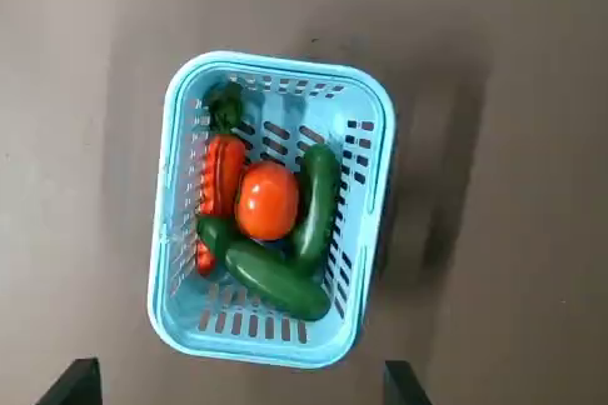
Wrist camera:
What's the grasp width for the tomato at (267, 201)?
Side to side, the width of the tomato at (267, 201) is about 6.6 cm.
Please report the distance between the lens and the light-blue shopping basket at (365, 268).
Along the camera's viewing axis, the light-blue shopping basket at (365, 268) is 43.9 cm out.
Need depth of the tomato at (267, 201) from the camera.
The camera is separated from the tomato at (267, 201) by 50.2 cm.
